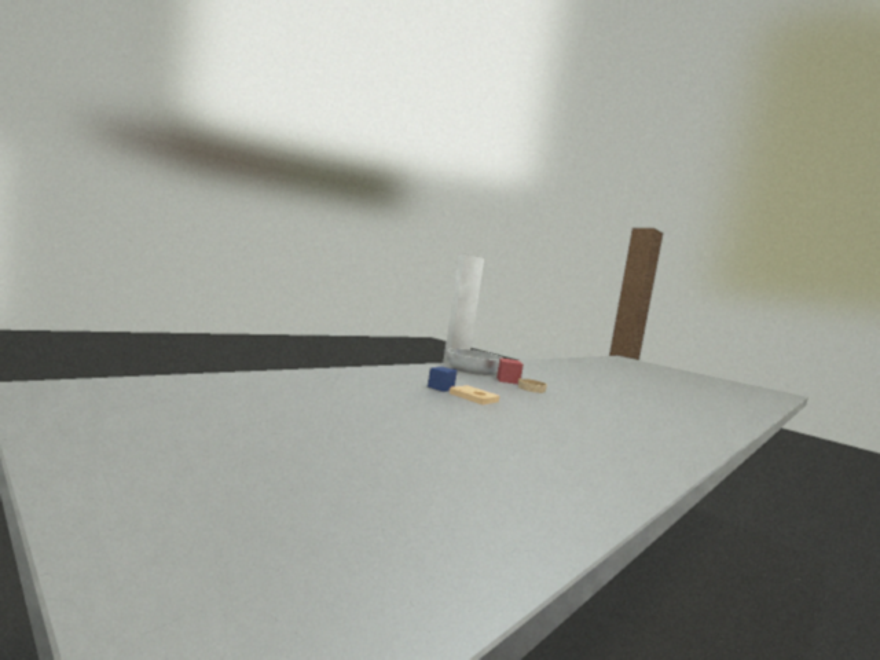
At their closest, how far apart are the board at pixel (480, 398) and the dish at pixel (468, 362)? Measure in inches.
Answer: 6.6 inches
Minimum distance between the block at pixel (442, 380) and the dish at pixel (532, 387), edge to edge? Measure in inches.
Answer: 6.7 inches
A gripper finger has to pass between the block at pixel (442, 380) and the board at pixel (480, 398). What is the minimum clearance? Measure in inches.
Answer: 0.4 inches
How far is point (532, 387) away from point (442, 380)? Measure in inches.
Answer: 8.6 inches
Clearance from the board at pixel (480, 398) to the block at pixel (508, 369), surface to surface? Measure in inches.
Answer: 6.2 inches
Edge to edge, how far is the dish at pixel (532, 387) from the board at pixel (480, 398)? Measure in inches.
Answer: 5.8 inches
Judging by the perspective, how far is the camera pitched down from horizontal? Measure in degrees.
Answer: 6°
